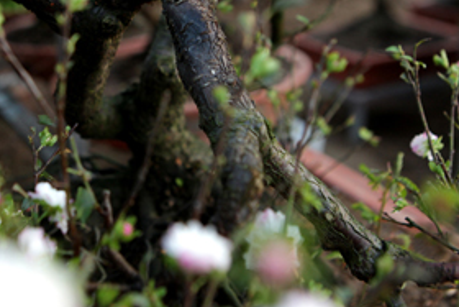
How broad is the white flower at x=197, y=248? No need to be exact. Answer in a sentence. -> Width-wise, the white flower at x=197, y=248 comes in at 32 mm.
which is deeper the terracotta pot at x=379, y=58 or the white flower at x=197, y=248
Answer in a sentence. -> Of the pair the terracotta pot at x=379, y=58 and the white flower at x=197, y=248, the one farther out is the terracotta pot.
